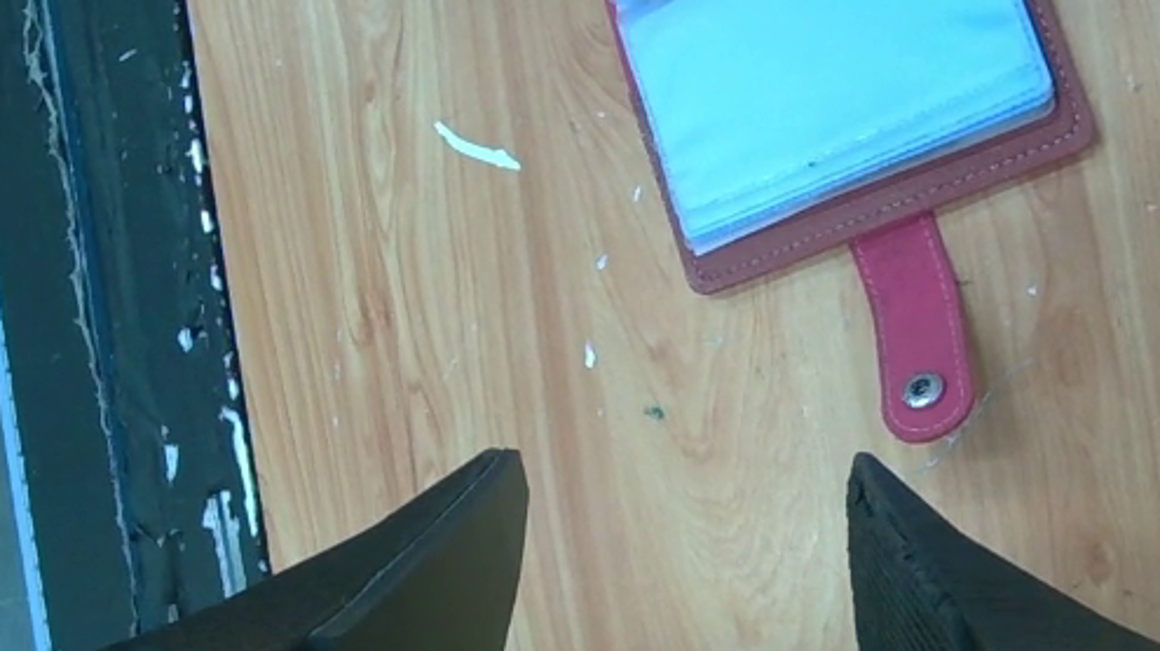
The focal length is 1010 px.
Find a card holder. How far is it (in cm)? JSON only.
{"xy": [844, 52], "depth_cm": 23.7}
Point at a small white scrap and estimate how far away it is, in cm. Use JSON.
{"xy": [472, 151], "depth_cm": 29.6}
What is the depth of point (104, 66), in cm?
36.3
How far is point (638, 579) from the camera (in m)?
0.28
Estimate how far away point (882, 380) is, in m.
0.23
